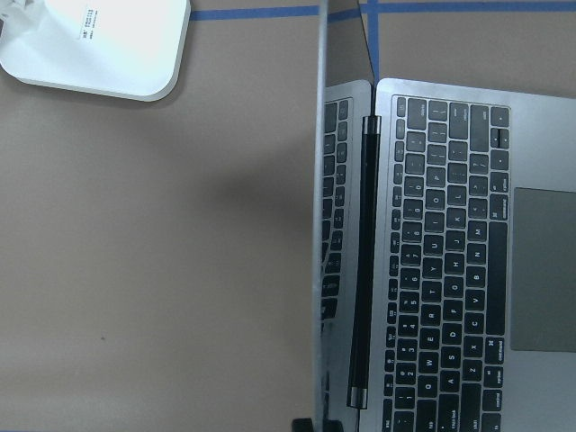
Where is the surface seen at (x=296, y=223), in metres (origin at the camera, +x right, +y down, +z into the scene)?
(0.008, 0.005, 0.376)

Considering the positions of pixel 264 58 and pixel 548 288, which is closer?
pixel 548 288

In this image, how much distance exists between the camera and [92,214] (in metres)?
0.388

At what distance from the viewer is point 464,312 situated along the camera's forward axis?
0.352 meters

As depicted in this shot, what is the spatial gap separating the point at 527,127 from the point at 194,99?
300 millimetres

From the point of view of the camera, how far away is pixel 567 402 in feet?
1.122

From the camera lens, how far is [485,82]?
0.378 m

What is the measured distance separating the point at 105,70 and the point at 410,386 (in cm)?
39.4

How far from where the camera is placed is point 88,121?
1.299 ft

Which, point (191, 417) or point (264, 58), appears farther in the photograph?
point (264, 58)

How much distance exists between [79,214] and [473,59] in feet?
1.280

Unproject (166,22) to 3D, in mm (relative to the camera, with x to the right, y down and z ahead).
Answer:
(-116, -186, 396)

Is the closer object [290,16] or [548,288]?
[548,288]

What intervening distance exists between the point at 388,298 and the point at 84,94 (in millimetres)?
340

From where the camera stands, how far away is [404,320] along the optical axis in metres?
0.353

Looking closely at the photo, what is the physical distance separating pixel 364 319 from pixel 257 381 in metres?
0.108

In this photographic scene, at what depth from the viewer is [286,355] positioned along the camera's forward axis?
36.7 cm

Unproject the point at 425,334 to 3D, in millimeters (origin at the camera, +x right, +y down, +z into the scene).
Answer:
(115, 98, 351)

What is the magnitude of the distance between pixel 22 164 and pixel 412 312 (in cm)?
38.4

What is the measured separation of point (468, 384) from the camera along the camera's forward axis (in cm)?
34.5

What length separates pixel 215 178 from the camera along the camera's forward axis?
1.262 ft
